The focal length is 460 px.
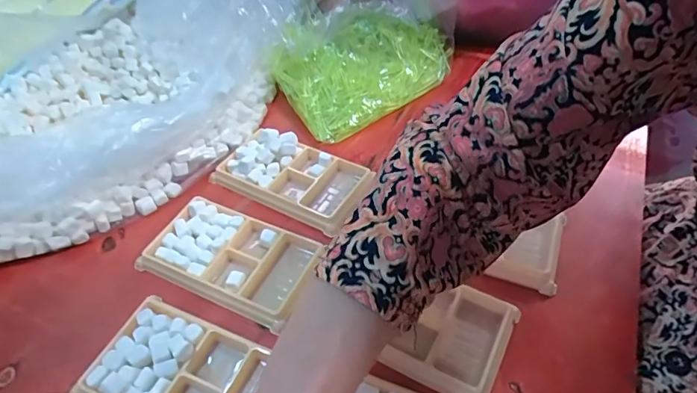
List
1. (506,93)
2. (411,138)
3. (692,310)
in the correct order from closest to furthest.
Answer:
(506,93) < (411,138) < (692,310)

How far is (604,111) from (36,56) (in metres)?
0.51

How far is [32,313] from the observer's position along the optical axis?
342 mm

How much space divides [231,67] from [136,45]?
0.12m

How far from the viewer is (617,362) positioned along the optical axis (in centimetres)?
29.4

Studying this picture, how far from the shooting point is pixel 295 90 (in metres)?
0.49

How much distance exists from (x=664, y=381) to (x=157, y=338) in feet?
1.11

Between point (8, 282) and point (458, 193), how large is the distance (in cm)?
35.1

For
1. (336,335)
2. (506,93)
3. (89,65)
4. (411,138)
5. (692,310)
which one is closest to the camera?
(336,335)

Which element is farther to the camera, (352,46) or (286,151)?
(352,46)

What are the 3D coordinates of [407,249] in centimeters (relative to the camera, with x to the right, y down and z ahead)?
(2.9, 2.6, 22.3)

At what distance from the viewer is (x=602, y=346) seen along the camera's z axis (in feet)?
0.99

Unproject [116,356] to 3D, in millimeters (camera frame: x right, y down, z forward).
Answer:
(-153, 105, 303)

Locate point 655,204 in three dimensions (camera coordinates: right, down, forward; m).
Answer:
(0.262, 0.007, 0.393)

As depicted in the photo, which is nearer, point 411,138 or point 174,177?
point 411,138

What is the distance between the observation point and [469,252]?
0.28m

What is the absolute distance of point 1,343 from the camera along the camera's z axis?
0.33 metres

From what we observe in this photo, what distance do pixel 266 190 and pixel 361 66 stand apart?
0.18 metres

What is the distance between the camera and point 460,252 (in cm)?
27.3

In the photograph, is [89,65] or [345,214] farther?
[89,65]

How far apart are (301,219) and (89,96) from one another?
0.28 metres

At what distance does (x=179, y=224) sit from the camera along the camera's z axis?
37.9cm

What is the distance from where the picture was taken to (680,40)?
0.20m
